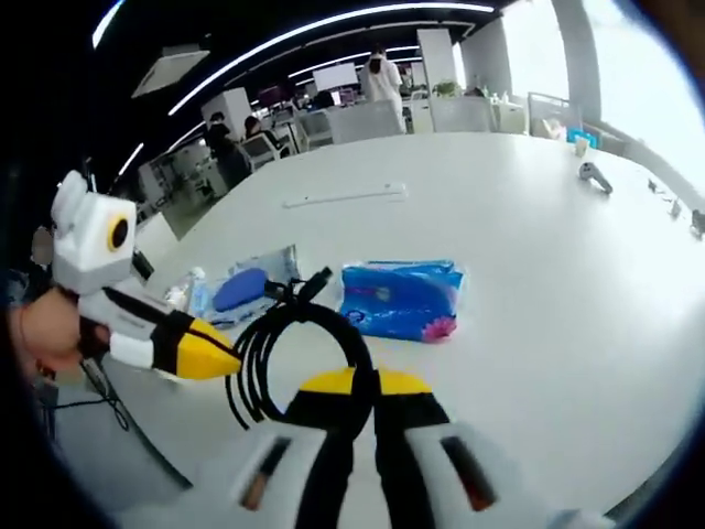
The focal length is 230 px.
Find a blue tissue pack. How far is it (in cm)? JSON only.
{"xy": [402, 300], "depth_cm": 24.7}
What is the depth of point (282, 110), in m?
2.89
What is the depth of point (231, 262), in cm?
40.9
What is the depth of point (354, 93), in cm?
258.5
